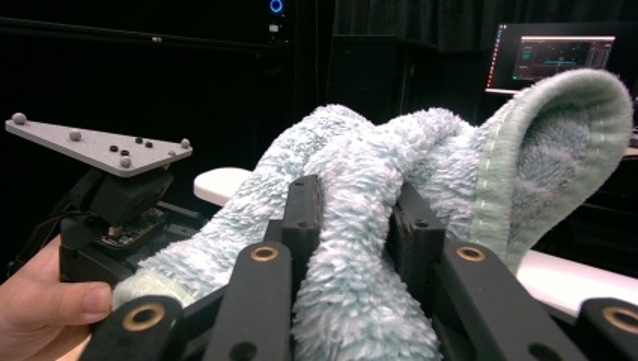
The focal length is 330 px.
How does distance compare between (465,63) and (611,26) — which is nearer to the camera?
(611,26)

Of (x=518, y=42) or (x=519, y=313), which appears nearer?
(x=519, y=313)

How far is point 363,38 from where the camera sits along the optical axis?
166.0cm

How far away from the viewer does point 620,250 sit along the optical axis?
1173mm

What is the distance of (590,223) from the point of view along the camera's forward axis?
1.334m

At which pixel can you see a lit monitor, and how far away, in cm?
[562,56], 155.1 cm

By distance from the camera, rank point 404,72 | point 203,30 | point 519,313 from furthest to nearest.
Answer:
1. point 404,72
2. point 203,30
3. point 519,313

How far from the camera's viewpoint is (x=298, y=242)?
75mm

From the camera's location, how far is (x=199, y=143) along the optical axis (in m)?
1.445

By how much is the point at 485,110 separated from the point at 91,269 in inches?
76.57

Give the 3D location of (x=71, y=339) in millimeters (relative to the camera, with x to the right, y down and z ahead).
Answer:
(-152, 98, 199)

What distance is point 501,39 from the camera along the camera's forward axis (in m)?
1.658

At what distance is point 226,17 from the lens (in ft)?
4.489

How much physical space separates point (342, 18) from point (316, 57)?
95.4 centimetres

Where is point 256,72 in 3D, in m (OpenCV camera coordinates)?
(-0.299, -0.518, 1.577)

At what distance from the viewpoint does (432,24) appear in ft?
6.837

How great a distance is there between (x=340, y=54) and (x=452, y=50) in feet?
2.660

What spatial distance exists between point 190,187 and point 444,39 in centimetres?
176.1
